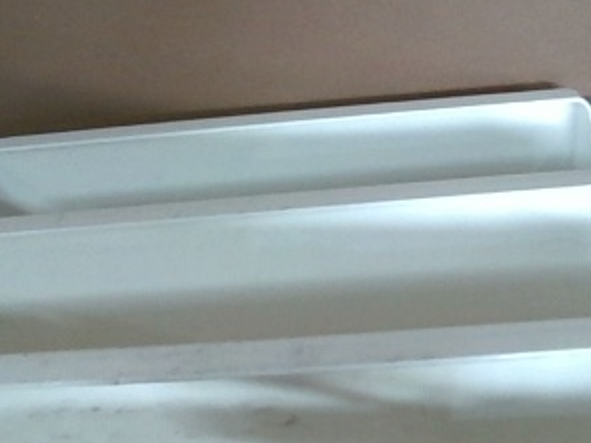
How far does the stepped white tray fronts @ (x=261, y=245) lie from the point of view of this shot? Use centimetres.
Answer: 24.5 cm or so.
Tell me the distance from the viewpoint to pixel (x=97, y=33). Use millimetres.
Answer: Roughly 297 mm from the viewpoint.
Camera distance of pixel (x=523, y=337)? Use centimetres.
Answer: Pixel (x=523, y=337) sits about 18.9 cm away.
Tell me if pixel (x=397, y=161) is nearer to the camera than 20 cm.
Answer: No
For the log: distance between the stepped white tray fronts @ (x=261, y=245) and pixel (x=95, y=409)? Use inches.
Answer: Straight line: 3.1 in.
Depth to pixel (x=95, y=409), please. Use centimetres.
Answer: It's 19.0 cm away.
